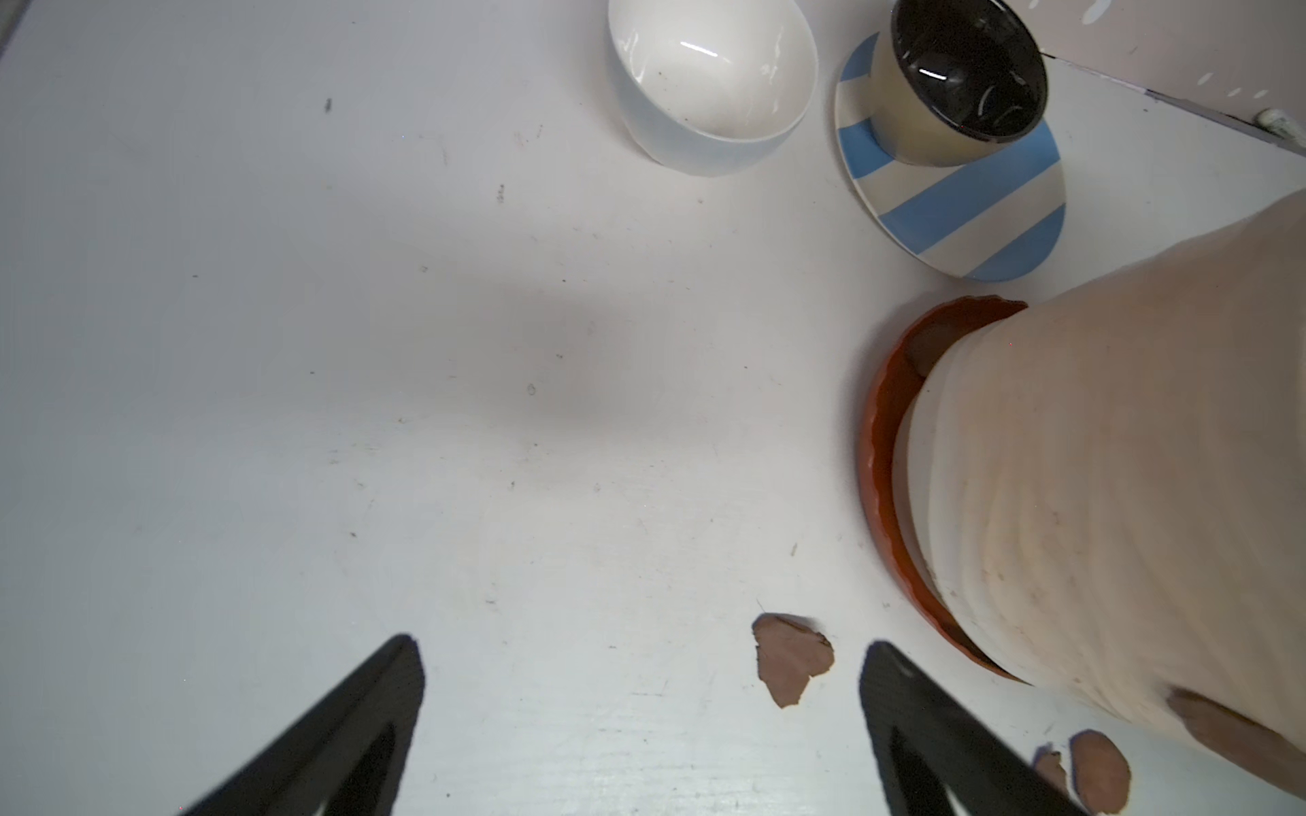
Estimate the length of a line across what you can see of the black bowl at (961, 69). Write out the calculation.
Physical size ≈ 11.6 cm
Opposite edges: (868, 83), (1048, 83)
Apparent size = 1048 − 868 = 180 px
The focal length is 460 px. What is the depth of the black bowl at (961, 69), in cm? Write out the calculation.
Depth = focal length × physical size / apparent size = 460 × 11.6 / 180 = 29.6 cm
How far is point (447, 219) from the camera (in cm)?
25.4
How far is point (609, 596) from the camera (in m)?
0.23
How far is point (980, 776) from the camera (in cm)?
6.4
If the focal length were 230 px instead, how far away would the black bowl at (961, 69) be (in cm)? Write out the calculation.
Depth = focal length × physical size / apparent size = 230 × 11.6 / 180 = 14.8 cm
